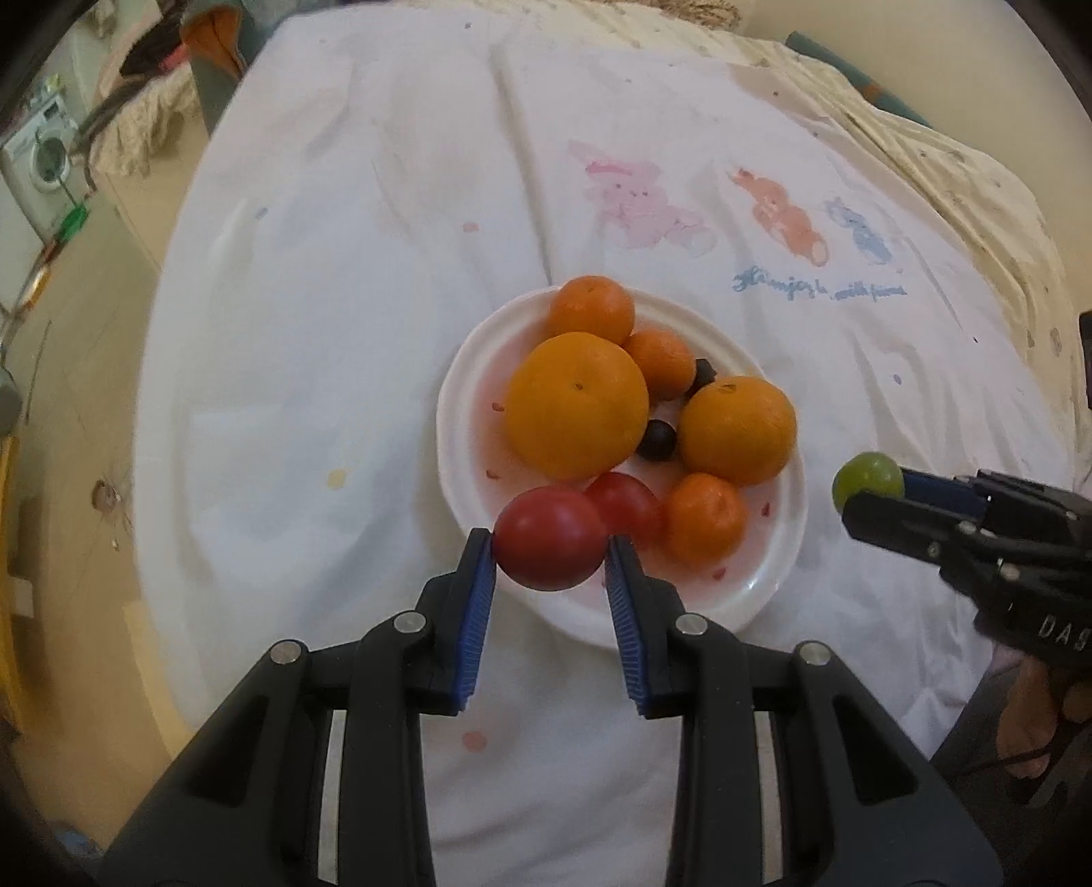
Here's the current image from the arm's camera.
**Question:** check: width of the red tomato at <547, 534> < 6 cm? Answer yes or no.
**Answer:** Yes

**Question:** Between the white plate at <483, 475> and the green fruit at <873, 472>, which is nearer the lens?
**Answer:** green fruit

**Question:** What's the camera depth reading for the red tomato at <547, 534>, in centimetres? Digits only.
**Answer:** 10.7

**Question:** What's the 3D distance the white plate at <483, 475> to the red tomato at <547, 534>, in centimetres? Digits only.
**Answer:** 7.9

